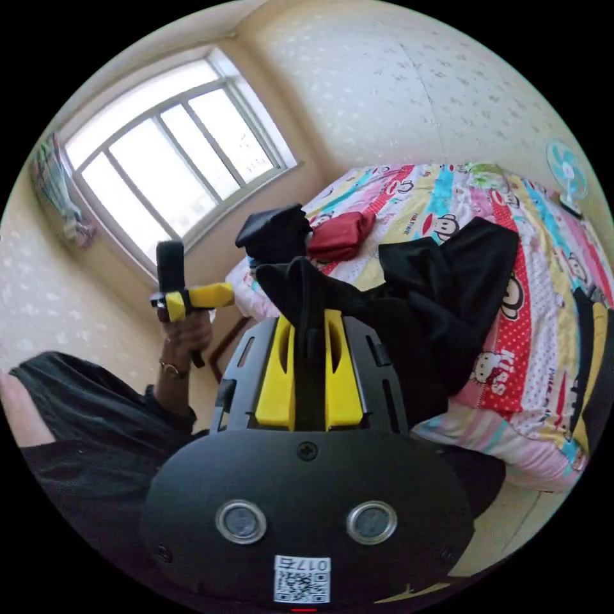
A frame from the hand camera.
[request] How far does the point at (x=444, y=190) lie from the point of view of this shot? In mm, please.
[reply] 620 mm
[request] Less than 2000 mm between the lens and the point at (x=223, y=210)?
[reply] Yes
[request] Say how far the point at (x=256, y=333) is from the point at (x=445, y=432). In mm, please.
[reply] 398 mm
